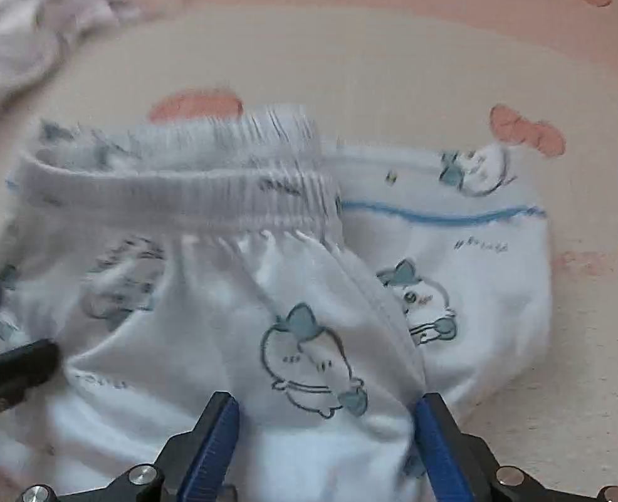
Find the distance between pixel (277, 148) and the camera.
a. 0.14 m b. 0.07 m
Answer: a
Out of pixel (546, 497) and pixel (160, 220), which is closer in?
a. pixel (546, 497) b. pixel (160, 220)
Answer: a
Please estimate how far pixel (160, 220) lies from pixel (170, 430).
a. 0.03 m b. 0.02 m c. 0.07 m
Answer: c
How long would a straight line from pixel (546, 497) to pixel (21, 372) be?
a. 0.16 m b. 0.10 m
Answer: a
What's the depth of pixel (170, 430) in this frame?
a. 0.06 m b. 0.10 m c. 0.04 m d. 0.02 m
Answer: b
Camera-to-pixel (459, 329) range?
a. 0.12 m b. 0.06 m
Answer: a
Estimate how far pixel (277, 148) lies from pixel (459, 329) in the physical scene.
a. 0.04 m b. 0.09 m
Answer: b
